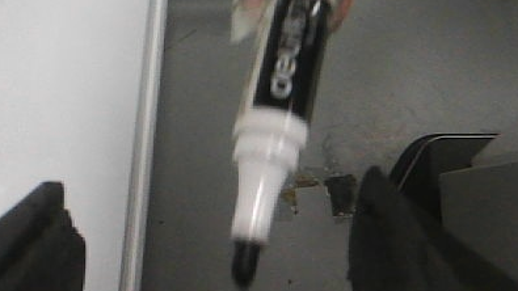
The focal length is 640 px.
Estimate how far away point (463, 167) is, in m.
0.94
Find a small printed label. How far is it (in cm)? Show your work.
Pixel: (291, 59)
Edges: (267, 45), (322, 58)
Apparent size = √((322 − 267)² + (58 − 45)²) = 57 px
Physical size ≈ 1.2 cm
Distance = focal length × physical size ÷ apparent size = 640 × 1.2 ÷ 57 = 13.5 cm
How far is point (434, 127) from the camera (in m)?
1.11
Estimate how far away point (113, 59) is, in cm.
44.2
